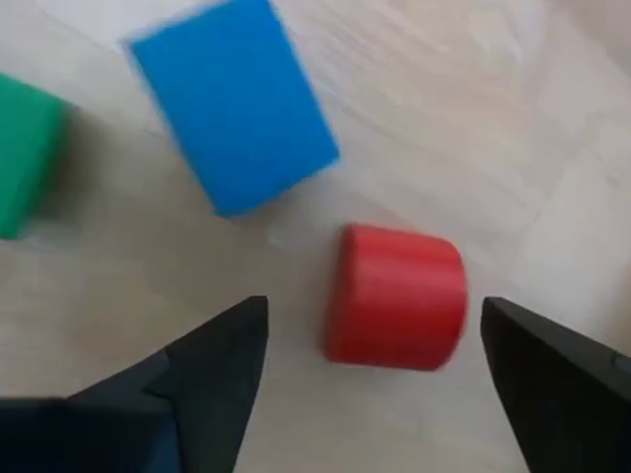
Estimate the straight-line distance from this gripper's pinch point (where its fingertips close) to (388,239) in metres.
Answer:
0.019

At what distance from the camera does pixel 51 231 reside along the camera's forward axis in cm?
10.7

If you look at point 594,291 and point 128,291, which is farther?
point 594,291

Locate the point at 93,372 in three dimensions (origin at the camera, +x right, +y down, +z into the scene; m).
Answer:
(-0.058, 0.036, 0.113)

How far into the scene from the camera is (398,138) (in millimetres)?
119

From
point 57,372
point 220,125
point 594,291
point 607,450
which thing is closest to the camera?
point 607,450

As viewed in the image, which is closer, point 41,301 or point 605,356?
point 605,356

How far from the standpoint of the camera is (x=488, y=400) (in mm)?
135

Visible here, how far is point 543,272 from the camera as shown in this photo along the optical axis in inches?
5.18

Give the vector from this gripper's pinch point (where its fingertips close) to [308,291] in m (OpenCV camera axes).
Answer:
(-0.017, -0.004, 0.012)

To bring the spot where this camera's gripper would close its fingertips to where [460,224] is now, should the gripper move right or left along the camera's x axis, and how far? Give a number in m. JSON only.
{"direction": "right", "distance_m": 0.028}

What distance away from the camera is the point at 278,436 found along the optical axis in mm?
124

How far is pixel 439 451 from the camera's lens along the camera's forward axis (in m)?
0.134

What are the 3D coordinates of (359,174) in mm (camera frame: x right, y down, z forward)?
(12, -17, 118)

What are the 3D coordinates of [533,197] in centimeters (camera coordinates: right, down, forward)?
(6.7, -1.2, 12.8)

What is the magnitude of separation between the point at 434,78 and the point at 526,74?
0.096 feet

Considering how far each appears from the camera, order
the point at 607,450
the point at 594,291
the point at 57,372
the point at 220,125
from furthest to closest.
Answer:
the point at 594,291, the point at 57,372, the point at 220,125, the point at 607,450

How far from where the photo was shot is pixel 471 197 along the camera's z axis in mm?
124

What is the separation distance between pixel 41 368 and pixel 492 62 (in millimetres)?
148

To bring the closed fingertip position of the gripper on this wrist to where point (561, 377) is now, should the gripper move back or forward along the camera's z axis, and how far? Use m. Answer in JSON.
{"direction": "back", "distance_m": 0.037}

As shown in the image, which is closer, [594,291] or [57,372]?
[57,372]

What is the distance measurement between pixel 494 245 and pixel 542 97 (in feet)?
0.151

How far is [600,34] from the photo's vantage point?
124 mm

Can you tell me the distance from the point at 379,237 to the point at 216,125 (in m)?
0.048

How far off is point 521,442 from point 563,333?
0.083 ft

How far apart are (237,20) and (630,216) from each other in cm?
13.3

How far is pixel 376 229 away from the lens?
11.6 centimetres
